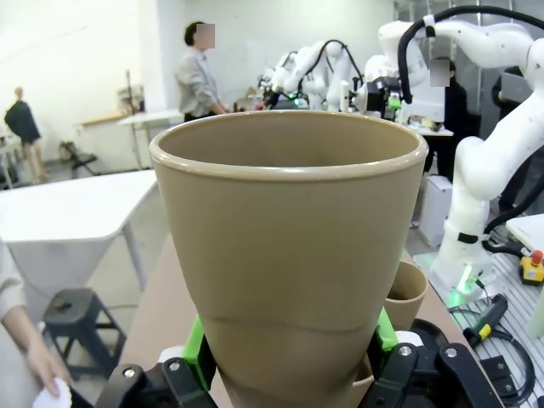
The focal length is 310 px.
The distance between the lens and the surface at column 470, row 275 is 0.68m.
From the lens, the surface at column 127, row 181 is about 1.23m away.
From the lens, the surface at column 240, row 12 is about 4.16m away.
